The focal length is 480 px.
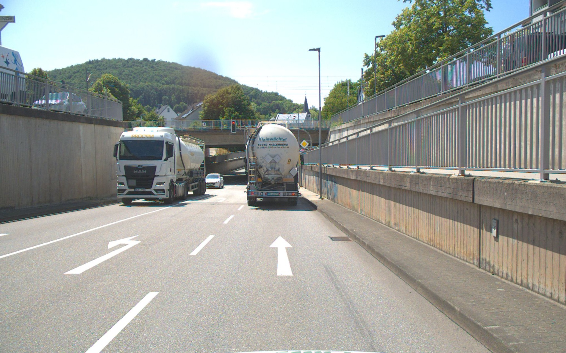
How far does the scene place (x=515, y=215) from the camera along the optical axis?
238 inches

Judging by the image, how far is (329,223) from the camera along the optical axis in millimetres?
15374

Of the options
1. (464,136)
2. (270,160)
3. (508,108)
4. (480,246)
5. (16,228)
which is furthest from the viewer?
(270,160)

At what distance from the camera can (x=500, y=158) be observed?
664 centimetres

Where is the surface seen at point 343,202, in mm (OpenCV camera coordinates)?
(2659, 1102, 20998)

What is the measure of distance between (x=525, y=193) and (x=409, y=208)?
526cm

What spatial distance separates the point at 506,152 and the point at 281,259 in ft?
13.9

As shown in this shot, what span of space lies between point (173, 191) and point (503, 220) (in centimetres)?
2105

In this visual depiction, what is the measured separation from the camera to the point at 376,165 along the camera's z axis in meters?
14.6

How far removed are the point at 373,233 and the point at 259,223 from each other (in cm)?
480

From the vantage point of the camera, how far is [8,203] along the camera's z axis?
1742cm

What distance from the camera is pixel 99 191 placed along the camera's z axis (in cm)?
2652

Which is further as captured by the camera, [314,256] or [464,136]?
[314,256]

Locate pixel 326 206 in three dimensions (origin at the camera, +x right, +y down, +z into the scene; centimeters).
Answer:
(195, 126, 2141)

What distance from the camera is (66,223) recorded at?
15007 mm

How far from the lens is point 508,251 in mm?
6280

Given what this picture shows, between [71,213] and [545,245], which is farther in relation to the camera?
[71,213]

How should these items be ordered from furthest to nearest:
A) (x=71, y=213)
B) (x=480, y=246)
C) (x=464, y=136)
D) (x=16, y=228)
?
1. (x=71, y=213)
2. (x=16, y=228)
3. (x=464, y=136)
4. (x=480, y=246)

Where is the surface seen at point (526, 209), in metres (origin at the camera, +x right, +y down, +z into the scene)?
(2.85, 0.37, 5.59)

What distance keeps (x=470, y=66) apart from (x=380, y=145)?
501cm

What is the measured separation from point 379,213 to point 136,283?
8640mm

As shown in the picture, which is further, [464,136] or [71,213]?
[71,213]

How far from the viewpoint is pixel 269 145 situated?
2154 centimetres
